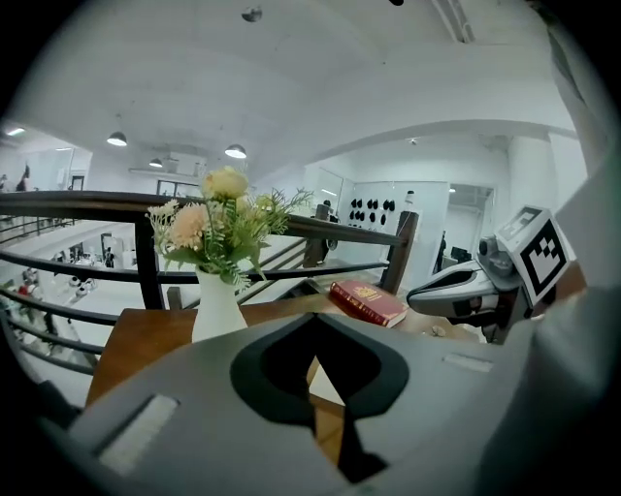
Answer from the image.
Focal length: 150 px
Check whether pixel (390,193) lies at a greater depth than pixel (228,220). Return JSON.
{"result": true}

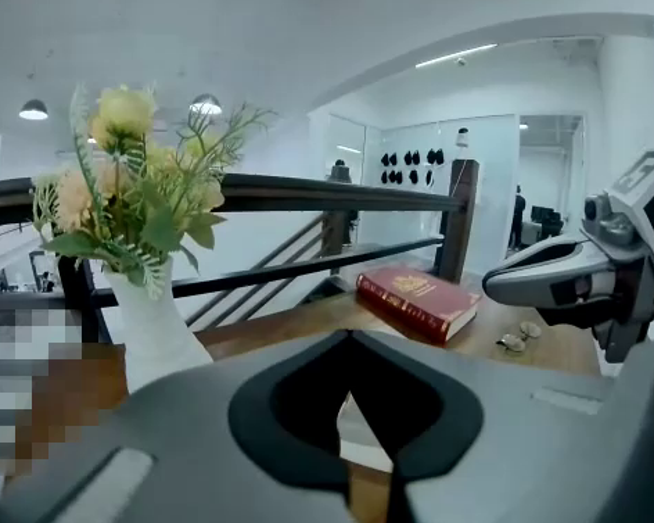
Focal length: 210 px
Check whether pixel (380,71) lies at a greater depth than pixel (279,85). Return JSON.
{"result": false}

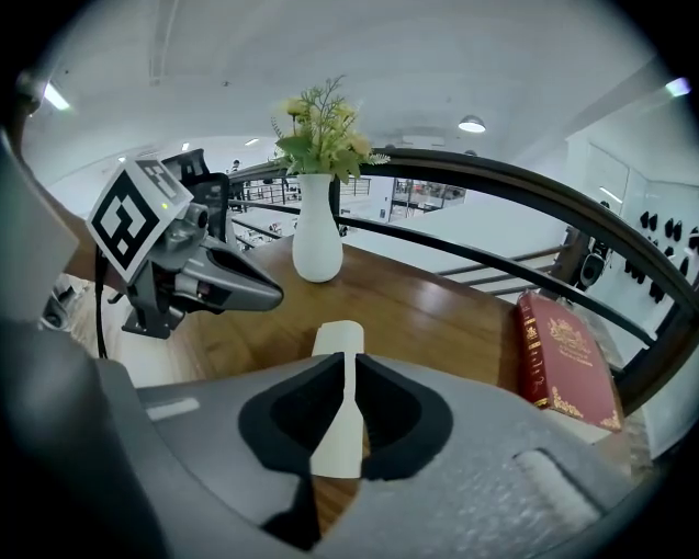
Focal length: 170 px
Check whether the vase at (318,240) lies at a greater depth than pixel (326,155). Return JSON.
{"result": true}

